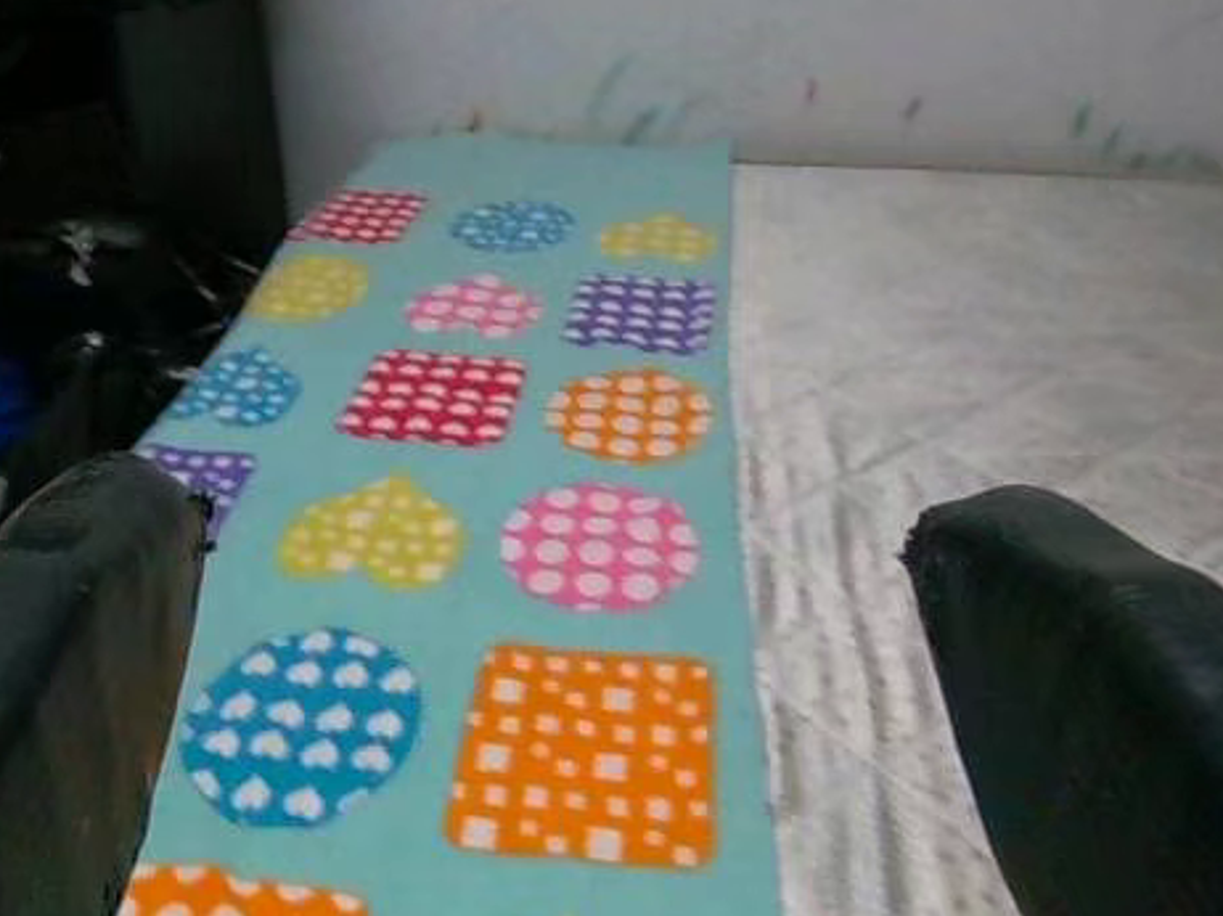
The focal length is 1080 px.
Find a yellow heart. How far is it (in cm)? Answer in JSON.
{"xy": [387, 530], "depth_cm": 74.2}
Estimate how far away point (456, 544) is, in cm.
72.9
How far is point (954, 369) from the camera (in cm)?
90.1
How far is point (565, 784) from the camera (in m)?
0.563
